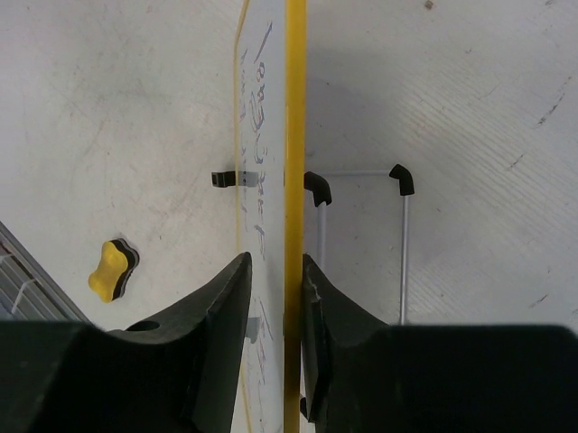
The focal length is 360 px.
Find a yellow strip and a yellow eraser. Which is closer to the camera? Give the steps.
Yellow strip: at (295, 27), depth ≈ 11.0 cm
Yellow eraser: at (119, 259), depth ≈ 38.3 cm
Depths: 11.0 < 38.3
Closer to the camera: yellow strip
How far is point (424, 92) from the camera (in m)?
0.26
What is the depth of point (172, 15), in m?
0.33
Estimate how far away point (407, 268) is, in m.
0.29
